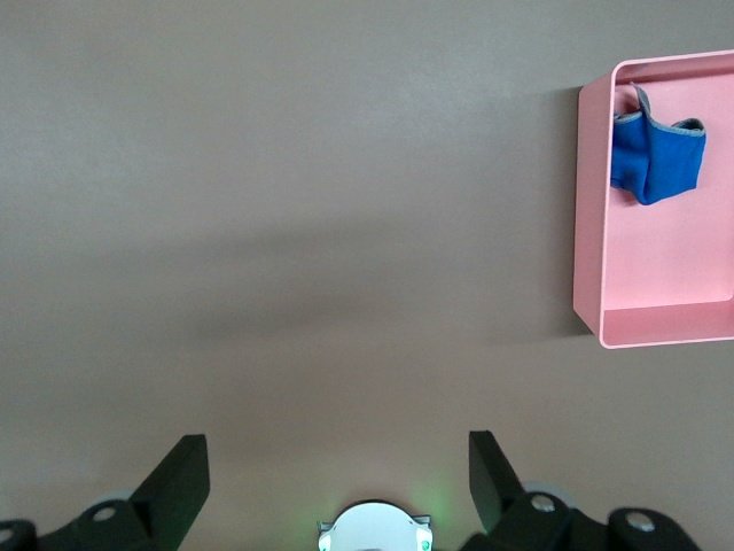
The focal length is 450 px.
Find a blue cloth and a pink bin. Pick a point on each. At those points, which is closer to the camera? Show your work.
Blue cloth: at (656, 157), depth ~ 51.0 cm
Pink bin: at (654, 269), depth ~ 60.7 cm
Comparison: 51.0 < 60.7
Closer: blue cloth
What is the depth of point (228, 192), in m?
0.597
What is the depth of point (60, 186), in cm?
60.1
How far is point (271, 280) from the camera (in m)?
0.628
